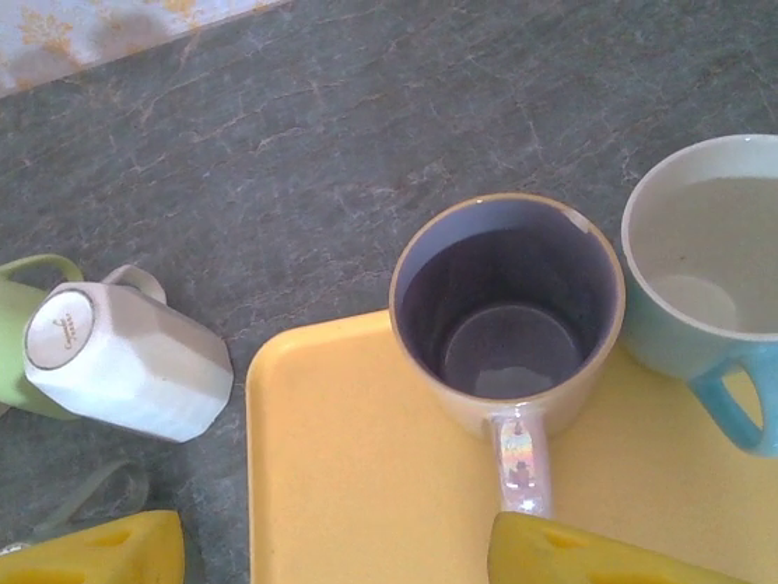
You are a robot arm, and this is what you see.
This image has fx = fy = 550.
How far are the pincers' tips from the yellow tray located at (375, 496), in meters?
0.226
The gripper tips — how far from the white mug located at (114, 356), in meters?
0.221
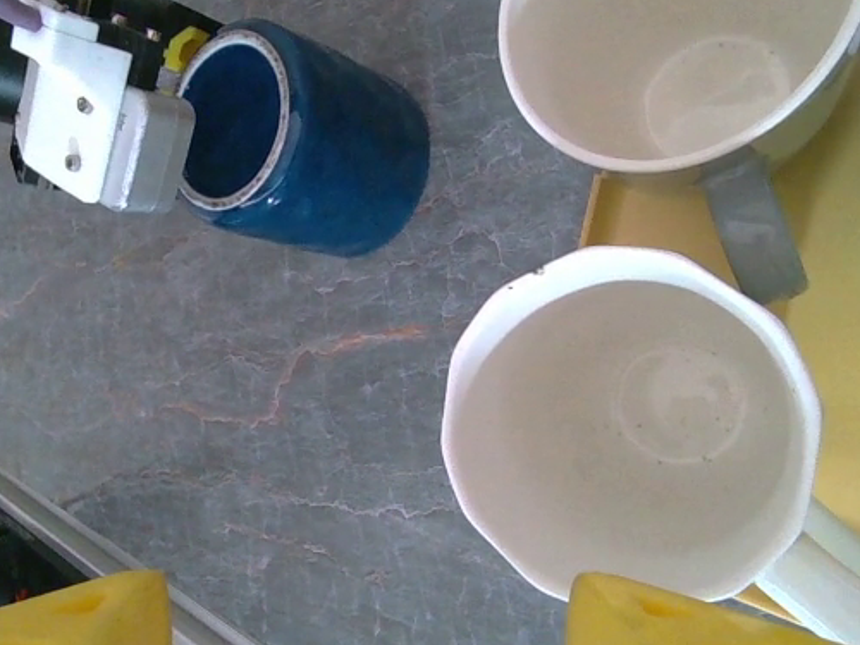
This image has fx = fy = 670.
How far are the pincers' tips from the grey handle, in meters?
0.131
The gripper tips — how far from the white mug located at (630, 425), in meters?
0.182
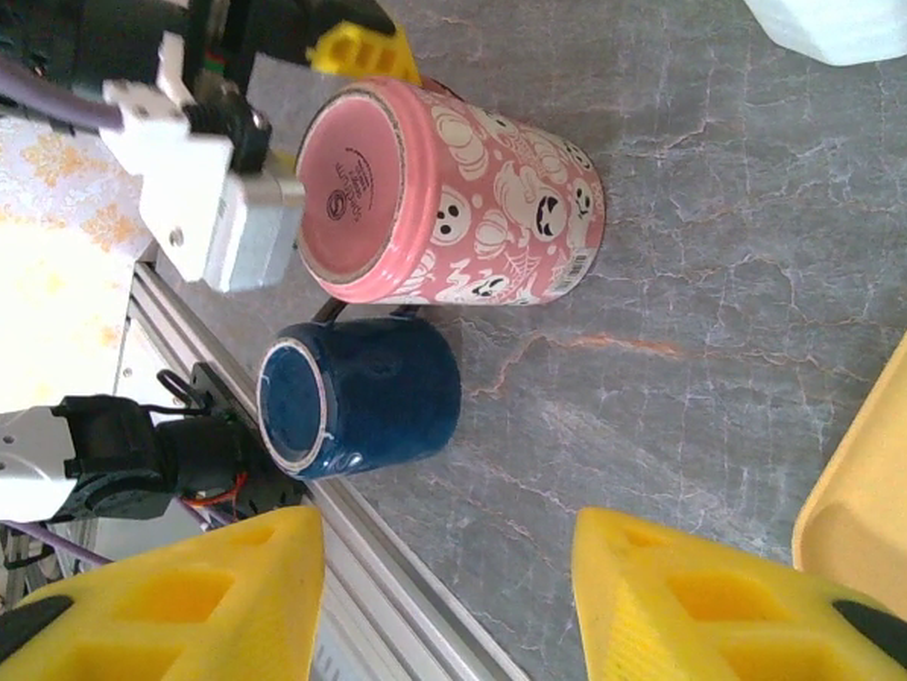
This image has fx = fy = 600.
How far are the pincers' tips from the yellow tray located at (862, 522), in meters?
0.186
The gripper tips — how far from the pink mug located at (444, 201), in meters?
0.137
